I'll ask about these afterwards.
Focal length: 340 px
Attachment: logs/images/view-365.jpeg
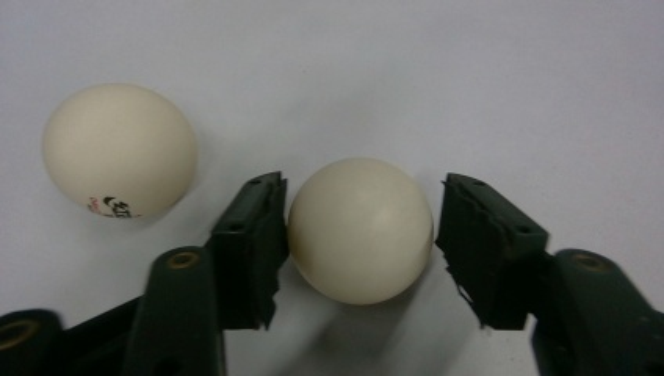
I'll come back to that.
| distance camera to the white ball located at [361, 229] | 7.6 centimeters. |
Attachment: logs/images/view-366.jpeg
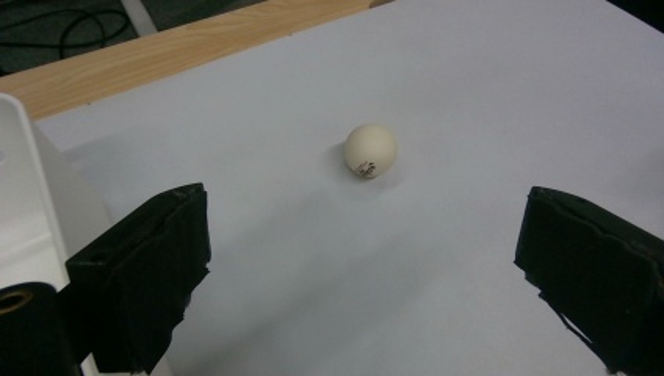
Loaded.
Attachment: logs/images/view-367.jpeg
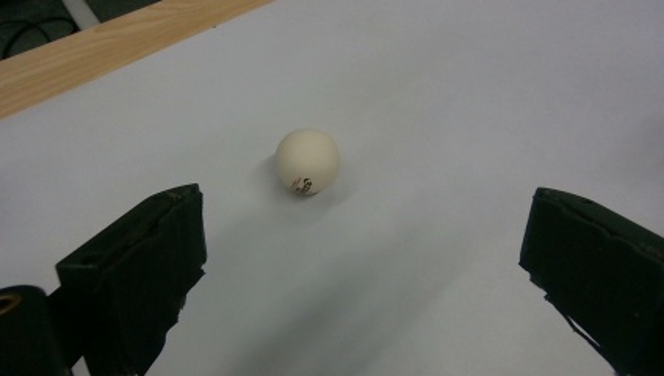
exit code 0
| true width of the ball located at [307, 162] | 3.8 centimeters. |
